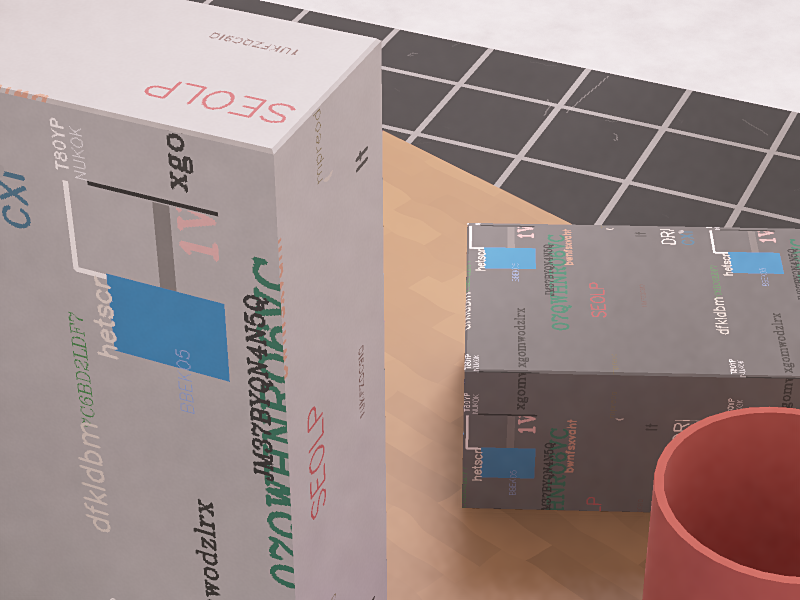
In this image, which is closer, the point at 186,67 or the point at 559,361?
the point at 186,67

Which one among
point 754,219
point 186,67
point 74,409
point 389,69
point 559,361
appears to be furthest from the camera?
point 389,69

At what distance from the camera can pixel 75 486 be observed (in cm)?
47.7

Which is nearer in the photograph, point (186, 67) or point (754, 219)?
point (186, 67)

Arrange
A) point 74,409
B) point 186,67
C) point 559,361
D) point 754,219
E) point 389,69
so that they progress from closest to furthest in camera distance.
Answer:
point 186,67 → point 74,409 → point 559,361 → point 754,219 → point 389,69

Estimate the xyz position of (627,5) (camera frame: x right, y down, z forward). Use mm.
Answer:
(317, -411, 2663)

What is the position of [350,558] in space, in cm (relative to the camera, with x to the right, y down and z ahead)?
(-1.3, 6.7, 49.8)

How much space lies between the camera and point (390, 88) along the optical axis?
39.76 inches

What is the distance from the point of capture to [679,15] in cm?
263.7

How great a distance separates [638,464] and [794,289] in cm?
9.3

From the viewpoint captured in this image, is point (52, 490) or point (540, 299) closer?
point (52, 490)

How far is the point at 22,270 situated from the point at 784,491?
0.31 m

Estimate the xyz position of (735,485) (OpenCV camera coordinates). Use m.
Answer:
(0.114, 0.063, 0.650)

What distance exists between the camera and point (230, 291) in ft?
1.38

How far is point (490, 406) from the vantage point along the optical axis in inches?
27.85

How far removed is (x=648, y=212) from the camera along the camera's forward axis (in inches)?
35.83

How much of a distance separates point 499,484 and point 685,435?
122mm

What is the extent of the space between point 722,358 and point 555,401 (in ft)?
0.21

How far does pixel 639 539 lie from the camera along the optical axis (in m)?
0.72

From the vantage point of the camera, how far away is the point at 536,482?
28.66 inches

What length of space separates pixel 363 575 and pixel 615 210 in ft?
1.42

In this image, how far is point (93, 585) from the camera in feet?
1.63

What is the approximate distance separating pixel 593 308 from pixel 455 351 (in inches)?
4.15
